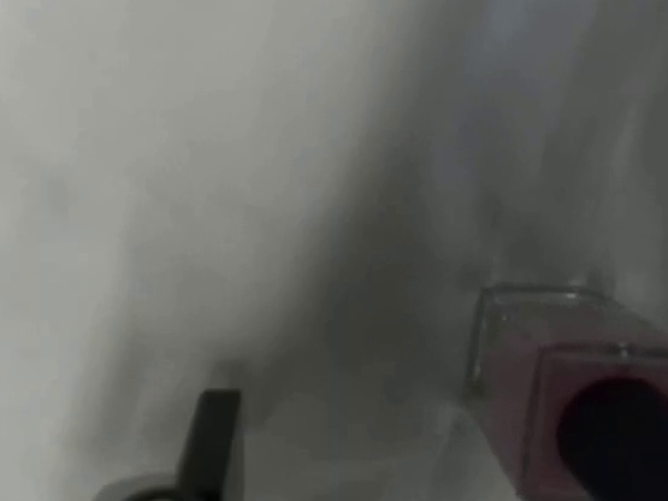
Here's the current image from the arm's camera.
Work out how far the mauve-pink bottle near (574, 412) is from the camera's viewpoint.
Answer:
roughly 0.13 m
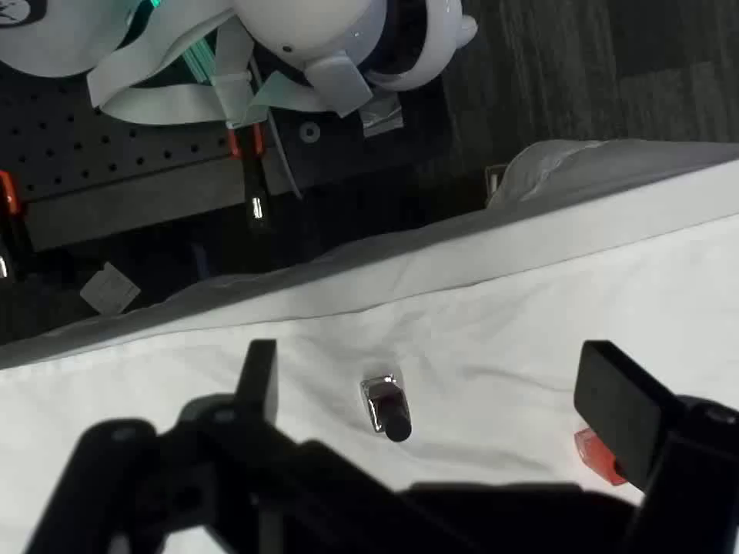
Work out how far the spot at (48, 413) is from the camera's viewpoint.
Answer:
roughly 0.41 m
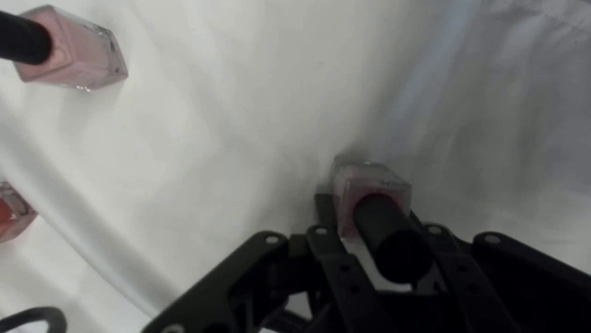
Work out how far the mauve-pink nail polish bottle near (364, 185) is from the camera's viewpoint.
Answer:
roughly 0.15 m
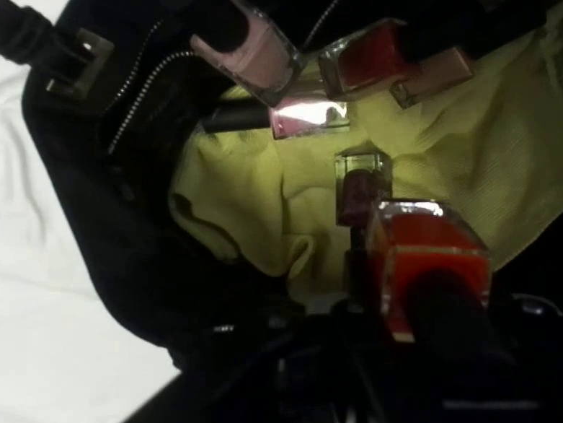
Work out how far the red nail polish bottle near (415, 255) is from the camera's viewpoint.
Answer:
roughly 0.11 m
